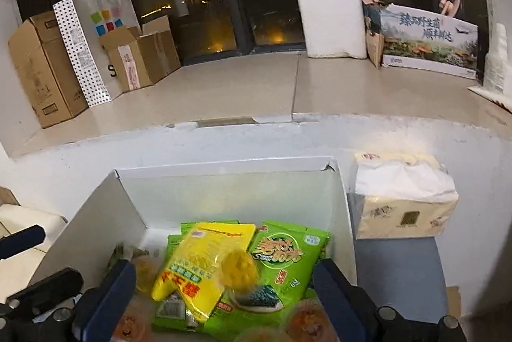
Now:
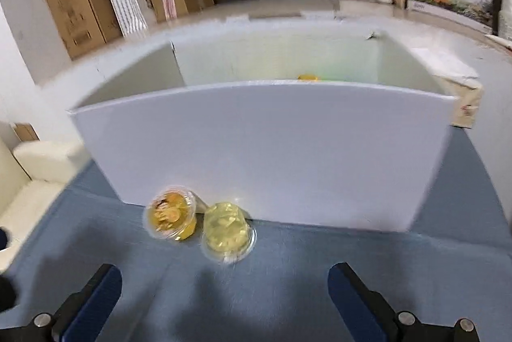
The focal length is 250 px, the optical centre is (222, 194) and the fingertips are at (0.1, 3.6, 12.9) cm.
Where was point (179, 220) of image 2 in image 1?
out of view
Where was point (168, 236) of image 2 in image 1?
out of view
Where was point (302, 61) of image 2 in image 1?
[247, 196]
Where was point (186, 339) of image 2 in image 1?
out of view
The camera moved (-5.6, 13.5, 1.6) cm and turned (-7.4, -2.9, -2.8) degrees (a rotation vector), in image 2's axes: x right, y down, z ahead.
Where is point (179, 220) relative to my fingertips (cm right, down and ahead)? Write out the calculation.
Same point in image 1: out of view, so can't triangulate
Estimated depth ≈ 19.2 cm
Right of the camera = (x - centre x) * depth / focal length = (179 - 222) * 19.2 / 250 = -3.3 cm
Down from the camera = (y - centre y) * depth / focal length = (220 - 194) * 19.2 / 250 = 2.0 cm
Offset = (right, down, depth) - fingertips = (-3.3, 2.0, 19.2) - (0.1, 3.6, 12.9) = (-3.4, -1.6, 6.3) cm
Between the fingers? no
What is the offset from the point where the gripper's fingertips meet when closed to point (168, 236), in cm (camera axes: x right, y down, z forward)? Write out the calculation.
Same point in image 1: out of view, so can't triangulate
Estimated depth ≈ 19.0 cm
Right of the camera = (x - centre x) * depth / focal length = (168 - 222) * 19.0 / 250 = -4.1 cm
Down from the camera = (y - centre y) * depth / focal length = (236 - 194) * 19.0 / 250 = 3.2 cm
Offset = (right, down, depth) - fingertips = (-4.1, 3.2, 19.0) - (0.1, 3.6, 12.9) = (-4.2, -0.4, 6.1) cm
Between the fingers? no
